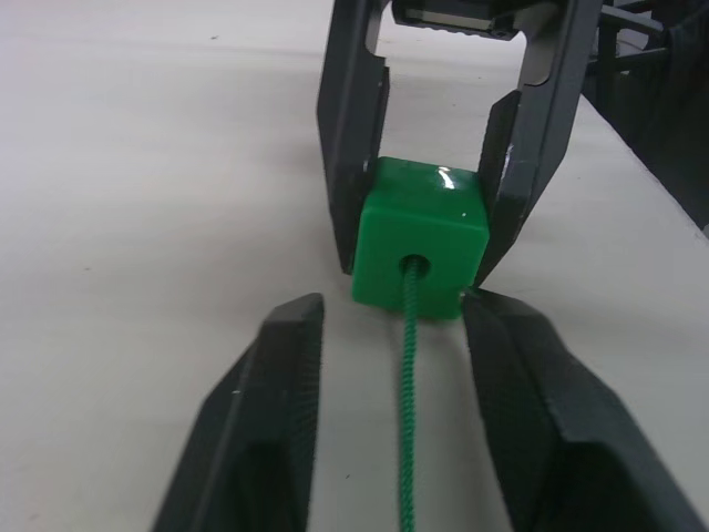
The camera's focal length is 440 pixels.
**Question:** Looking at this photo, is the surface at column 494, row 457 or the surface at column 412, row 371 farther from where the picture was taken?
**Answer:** The surface at column 412, row 371 is deeper.

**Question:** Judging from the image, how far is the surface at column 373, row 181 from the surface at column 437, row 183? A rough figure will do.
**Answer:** Looks like 14 millimeters.

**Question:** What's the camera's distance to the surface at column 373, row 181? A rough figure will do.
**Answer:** It's about 98 millimeters away.

